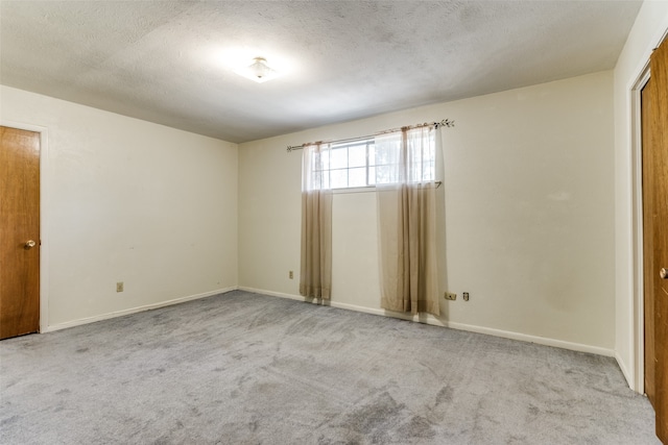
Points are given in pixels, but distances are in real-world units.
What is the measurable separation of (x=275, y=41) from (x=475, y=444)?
111 inches

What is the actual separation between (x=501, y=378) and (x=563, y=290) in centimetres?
117

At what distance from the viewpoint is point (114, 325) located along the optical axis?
3455mm

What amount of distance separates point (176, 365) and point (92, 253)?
81.8 inches

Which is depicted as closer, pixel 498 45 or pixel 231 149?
pixel 498 45

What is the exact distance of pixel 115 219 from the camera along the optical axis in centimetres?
383

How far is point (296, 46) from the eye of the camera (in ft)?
7.64

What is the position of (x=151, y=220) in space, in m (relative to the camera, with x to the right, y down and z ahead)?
(-2.47, -0.03, 4.21)

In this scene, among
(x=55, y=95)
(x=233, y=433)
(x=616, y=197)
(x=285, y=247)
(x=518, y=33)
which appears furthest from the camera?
(x=285, y=247)

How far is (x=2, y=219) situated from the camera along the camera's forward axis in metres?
3.01

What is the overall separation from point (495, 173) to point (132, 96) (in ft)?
12.7

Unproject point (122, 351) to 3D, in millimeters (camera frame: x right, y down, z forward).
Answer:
(-1882, 1153, 2758)

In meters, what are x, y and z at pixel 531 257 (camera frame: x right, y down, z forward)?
(1.91, 0.34, 2.98)

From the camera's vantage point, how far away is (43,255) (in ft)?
10.7

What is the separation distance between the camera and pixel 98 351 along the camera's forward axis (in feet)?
9.03

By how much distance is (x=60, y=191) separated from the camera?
337 centimetres

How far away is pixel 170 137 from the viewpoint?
4402 mm

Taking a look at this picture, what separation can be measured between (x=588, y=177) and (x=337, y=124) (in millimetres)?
2835

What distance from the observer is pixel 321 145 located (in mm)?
4324

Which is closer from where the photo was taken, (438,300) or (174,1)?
(174,1)

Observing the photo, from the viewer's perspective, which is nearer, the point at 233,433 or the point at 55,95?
the point at 233,433

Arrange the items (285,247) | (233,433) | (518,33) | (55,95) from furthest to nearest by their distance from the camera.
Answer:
(285,247), (55,95), (518,33), (233,433)

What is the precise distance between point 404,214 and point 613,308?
6.67 feet
